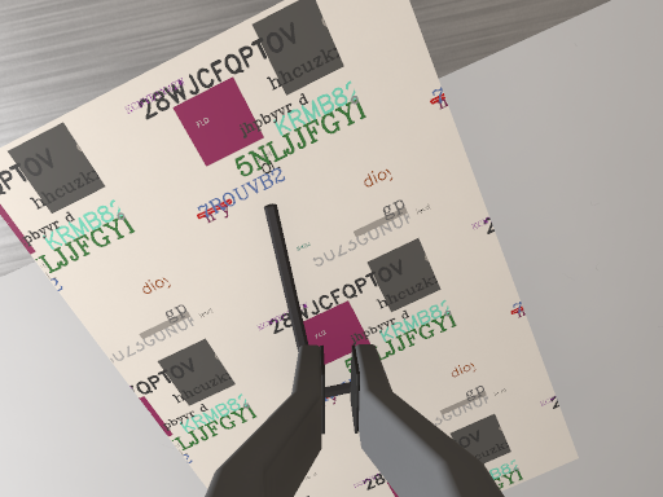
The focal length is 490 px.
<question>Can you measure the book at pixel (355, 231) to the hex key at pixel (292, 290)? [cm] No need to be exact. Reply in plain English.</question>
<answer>As the crow flies, the book at pixel (355, 231) to the hex key at pixel (292, 290) is 3 cm.</answer>
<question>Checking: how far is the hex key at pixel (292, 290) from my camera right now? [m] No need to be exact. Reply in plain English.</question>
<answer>The distance between the lens and the hex key at pixel (292, 290) is 0.18 m.</answer>
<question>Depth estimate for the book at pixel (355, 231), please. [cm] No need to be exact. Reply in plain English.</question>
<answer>Measured from the camera, the book at pixel (355, 231) is 18 cm away.</answer>
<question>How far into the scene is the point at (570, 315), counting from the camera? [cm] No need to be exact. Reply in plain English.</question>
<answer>The z-distance from the camera to the point at (570, 315) is 22 cm.</answer>
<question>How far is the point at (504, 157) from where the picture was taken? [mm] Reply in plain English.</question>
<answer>The point at (504, 157) has a depth from the camera of 194 mm.</answer>
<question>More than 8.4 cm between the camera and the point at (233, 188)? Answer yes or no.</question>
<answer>yes</answer>
